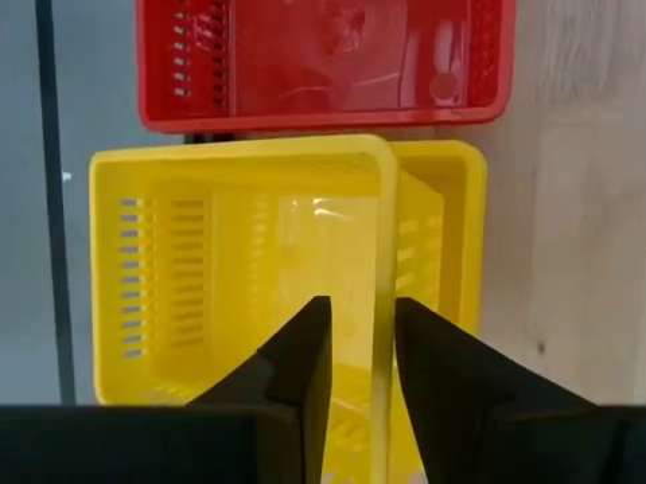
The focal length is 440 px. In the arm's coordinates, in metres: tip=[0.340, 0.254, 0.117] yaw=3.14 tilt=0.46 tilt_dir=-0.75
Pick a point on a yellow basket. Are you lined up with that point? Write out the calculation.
Yellow basket: pixel (248, 226)
Going straight down, the gripper lands at: (424, 276)
Error right in the picture ≈ -0.083 m
Error up in the picture ≈ 0.025 m
Picture right, in the arm's axes = (cos(yaw), sin(yaw)) = (cos(3.14), sin(3.14)) = (-1.000, 0.002)
Picture up, in the arm's axes = (-sin(yaw), cos(yaw)) = (-0.002, -1.000)
Move = error right × picture right + error up × picture up = -0.083 × (-1.000, 0.002) + 0.025 × (-0.002, -1.000) = (0.083, -0.025) m
Goal = tip + move = (0.340, 0.254) + (0.083, -0.025) = (0.423, 0.229) m
Distance to move = √(0.083² + (-0.025)²) = 0.087 m
Lined up (within 0.02 m)? 0.087 ≥ 0.02, so no
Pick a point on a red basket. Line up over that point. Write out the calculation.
Red basket: pixel (257, 65)
Going straight down, the gripper lands at: (424, 276)
Error right in the picture ≈ -0.084 m
Error up in the picture ≈ 0.109 m
Picture right, in the arm's axes = (cos(yaw), sin(yaw)) = (cos(3.14), sin(3.14)) = (-1.000, 0.002)
Picture up, in the arm's axes = (-sin(yaw), cos(yaw)) = (-0.002, -1.000)
Move = error right × picture right + error up × picture up = -0.084 × (-1.000, 0.002) + 0.109 × (-0.002, -1.000) = (0.084, -0.109) m
Goal = tip + move = (0.340, 0.254) + (0.084, -0.109) = (0.424, 0.145) m
Distance to move = √(0.084² + (-0.109)²) = 0.138 m
Lined up already (within 0.02 m)? 0.138 ≥ 0.02, so no
